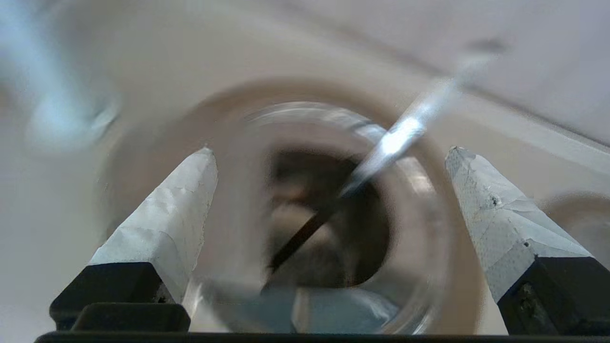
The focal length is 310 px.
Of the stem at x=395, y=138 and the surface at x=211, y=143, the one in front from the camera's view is the surface at x=211, y=143.
